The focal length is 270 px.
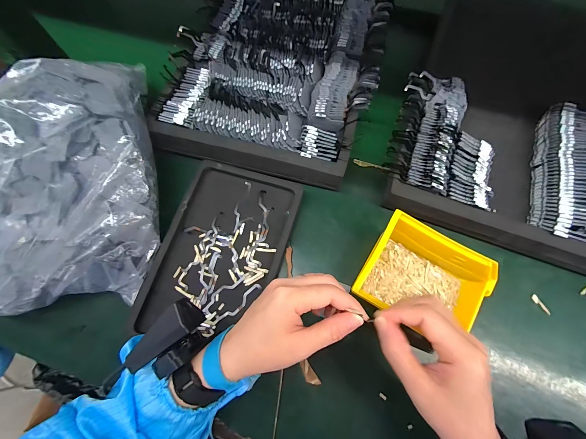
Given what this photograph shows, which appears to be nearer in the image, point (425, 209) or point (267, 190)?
point (425, 209)

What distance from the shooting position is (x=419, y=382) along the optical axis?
0.653ft

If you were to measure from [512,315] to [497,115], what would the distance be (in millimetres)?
305

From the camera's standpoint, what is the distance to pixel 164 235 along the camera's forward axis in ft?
1.251

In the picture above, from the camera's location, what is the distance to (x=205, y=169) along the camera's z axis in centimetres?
40.1

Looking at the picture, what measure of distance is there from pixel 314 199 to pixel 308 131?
9.5cm

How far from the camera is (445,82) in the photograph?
0.401m

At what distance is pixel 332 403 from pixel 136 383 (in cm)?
21.7

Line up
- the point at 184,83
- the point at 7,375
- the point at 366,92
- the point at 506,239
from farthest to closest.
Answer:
the point at 7,375 > the point at 184,83 > the point at 366,92 > the point at 506,239

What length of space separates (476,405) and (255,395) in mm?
257

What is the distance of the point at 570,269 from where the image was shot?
353 millimetres

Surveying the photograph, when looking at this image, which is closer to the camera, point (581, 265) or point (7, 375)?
point (581, 265)

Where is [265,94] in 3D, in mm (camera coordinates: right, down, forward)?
(-42, -187, 409)

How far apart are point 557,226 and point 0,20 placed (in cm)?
76.5

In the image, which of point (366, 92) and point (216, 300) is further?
point (366, 92)

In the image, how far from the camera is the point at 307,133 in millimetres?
373

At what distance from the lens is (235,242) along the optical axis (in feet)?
1.211

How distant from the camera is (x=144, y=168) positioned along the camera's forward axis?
35.7 cm

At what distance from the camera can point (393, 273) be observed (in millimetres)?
352

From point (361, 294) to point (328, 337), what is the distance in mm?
81

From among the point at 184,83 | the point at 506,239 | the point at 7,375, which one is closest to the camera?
the point at 506,239

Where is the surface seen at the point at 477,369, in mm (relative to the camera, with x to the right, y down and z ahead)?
(126, 102, 186)

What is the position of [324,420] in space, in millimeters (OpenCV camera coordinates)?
(37, 236, 320)
